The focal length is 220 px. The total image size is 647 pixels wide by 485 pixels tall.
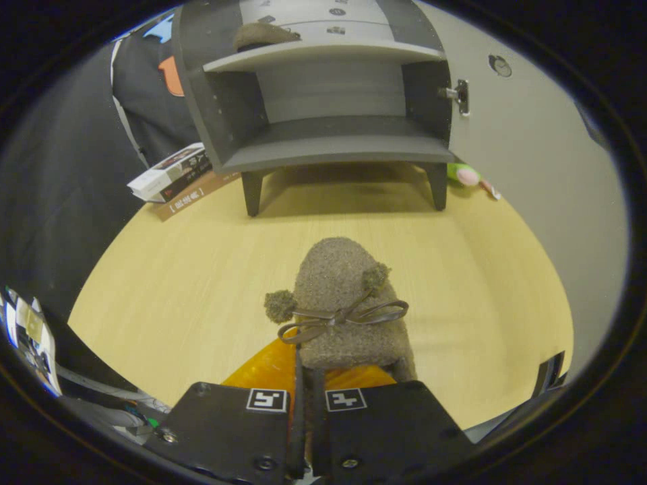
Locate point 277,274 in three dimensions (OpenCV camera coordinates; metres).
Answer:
(-0.058, 0.046, 0.271)

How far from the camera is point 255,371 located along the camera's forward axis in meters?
0.086

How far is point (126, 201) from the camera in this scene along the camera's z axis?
580 millimetres

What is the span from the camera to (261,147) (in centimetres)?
30.7

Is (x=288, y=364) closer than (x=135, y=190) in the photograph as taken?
Yes

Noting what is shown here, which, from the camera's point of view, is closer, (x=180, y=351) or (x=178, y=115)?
(x=180, y=351)

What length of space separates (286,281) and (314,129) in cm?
30.7

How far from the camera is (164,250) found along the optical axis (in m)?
0.331

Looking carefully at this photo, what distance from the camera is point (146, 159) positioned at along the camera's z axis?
1.969 ft

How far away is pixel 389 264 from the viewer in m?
0.265

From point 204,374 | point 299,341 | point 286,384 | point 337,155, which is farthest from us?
point 337,155

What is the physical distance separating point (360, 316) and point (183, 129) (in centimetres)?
81.3

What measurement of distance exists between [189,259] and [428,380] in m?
0.376

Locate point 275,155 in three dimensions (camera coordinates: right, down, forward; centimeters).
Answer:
(-6.2, -13.3, 26.9)

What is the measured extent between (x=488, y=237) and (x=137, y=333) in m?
0.558

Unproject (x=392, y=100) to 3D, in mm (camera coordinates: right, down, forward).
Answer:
(166, -370, 384)

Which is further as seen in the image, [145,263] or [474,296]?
[145,263]

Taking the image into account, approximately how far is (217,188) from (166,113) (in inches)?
17.09

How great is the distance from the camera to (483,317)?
0.192m

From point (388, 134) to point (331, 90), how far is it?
225 millimetres

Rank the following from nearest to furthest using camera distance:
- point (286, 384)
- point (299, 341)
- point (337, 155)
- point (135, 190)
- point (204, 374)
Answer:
point (286, 384) < point (299, 341) < point (204, 374) < point (337, 155) < point (135, 190)

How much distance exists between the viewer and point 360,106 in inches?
16.09

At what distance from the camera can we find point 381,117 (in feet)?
1.321
